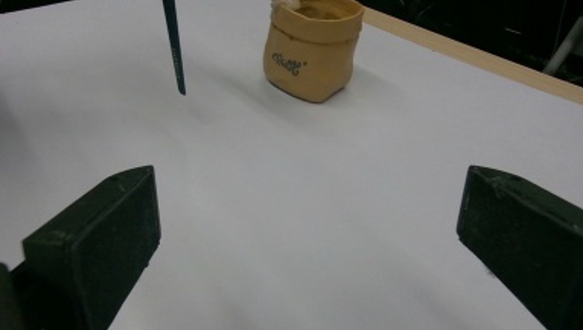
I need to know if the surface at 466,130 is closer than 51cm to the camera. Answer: yes
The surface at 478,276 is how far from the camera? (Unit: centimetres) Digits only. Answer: 19.0
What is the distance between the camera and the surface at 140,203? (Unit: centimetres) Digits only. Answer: 7.8
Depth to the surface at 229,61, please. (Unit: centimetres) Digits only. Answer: 35.3
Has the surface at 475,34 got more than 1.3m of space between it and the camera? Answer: yes
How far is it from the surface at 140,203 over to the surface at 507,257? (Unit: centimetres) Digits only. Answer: 8.8
